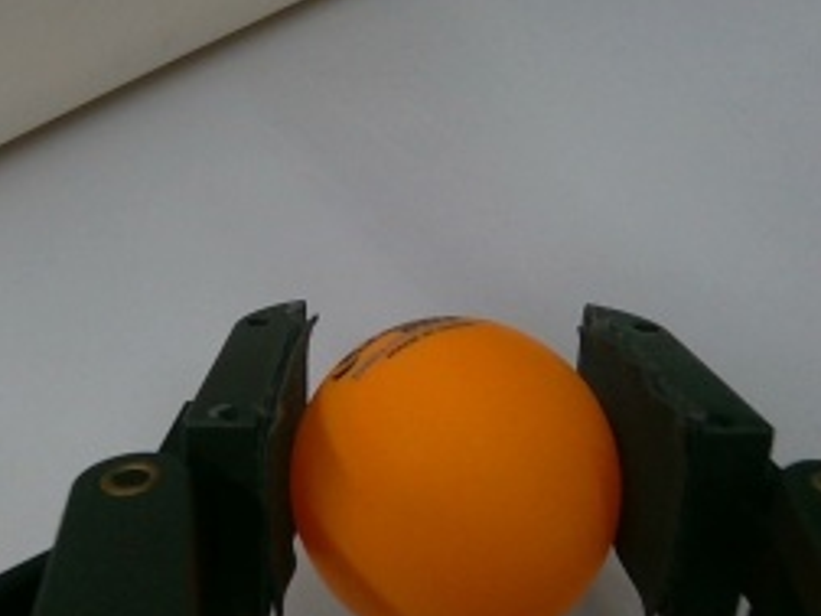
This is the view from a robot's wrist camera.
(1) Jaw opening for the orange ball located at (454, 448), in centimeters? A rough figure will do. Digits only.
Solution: 3
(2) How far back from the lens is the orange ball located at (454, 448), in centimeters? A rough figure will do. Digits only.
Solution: 7
